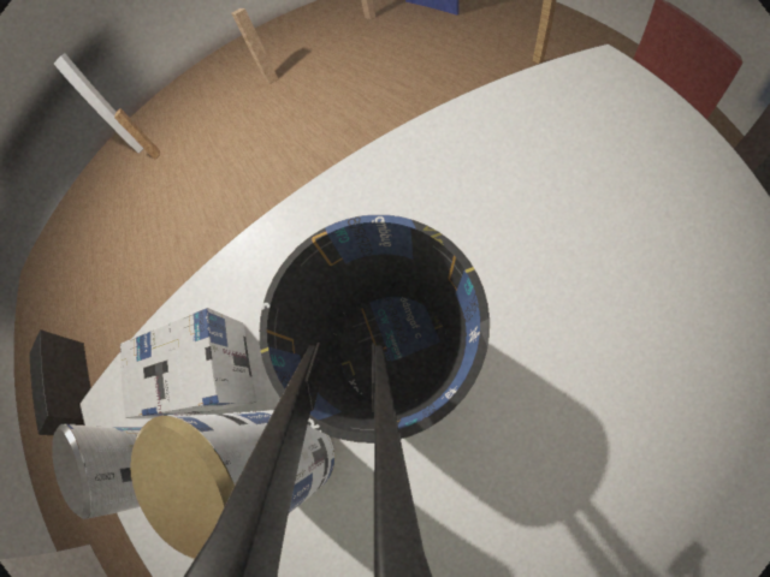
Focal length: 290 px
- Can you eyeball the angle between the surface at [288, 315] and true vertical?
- 2 deg
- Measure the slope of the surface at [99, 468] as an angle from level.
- 90 deg
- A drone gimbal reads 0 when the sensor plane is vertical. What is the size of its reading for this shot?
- 69 deg
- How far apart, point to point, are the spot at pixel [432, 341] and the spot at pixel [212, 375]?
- 149 mm
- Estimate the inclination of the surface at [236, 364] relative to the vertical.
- 0 deg
